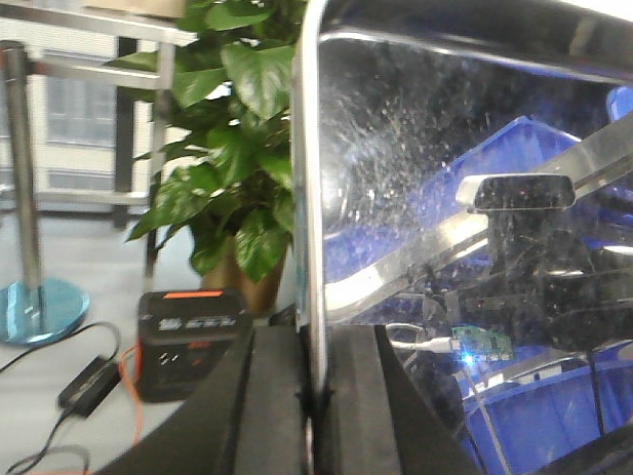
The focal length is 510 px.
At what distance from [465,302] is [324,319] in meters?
0.095

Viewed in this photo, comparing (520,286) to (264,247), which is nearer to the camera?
(520,286)

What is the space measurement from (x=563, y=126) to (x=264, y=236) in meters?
1.137

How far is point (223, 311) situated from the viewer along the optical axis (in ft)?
4.734

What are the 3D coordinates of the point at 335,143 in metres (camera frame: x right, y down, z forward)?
(0.007, -0.033, 0.174)

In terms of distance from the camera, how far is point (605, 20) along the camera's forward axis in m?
0.192

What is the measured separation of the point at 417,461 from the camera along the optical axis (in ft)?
0.250

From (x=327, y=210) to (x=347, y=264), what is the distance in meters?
0.019

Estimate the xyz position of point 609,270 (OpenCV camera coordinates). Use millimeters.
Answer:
(128, 14, 227)

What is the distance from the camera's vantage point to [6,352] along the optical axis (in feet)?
4.922

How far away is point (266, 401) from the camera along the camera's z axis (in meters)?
0.092

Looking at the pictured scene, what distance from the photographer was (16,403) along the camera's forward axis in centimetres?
128.7

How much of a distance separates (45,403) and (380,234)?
1386 mm

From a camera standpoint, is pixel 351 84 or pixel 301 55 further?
pixel 351 84

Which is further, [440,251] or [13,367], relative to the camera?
[13,367]

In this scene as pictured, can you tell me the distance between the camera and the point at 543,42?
19.2cm

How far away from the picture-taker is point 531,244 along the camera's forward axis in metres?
0.194

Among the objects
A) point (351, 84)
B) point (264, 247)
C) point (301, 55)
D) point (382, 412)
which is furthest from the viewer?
point (264, 247)

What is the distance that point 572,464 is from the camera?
9.56 inches

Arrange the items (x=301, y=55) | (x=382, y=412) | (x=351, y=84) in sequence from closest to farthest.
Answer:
(x=382, y=412) → (x=301, y=55) → (x=351, y=84)

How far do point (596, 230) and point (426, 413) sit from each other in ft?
0.561

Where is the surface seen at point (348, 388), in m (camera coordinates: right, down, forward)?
(0.006, 0.027, 0.093)

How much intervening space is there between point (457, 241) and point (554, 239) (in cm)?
4.6
